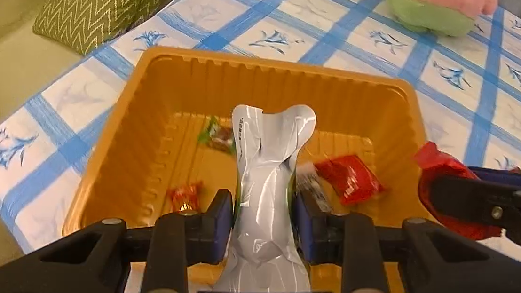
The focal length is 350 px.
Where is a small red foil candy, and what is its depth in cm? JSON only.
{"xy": [354, 182], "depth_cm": 29.4}
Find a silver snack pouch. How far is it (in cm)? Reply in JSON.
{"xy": [265, 261], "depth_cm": 12.7}
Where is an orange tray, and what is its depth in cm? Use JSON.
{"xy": [147, 150], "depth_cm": 31.5}
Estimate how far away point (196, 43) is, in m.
0.448
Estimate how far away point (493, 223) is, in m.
0.126
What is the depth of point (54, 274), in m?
0.060
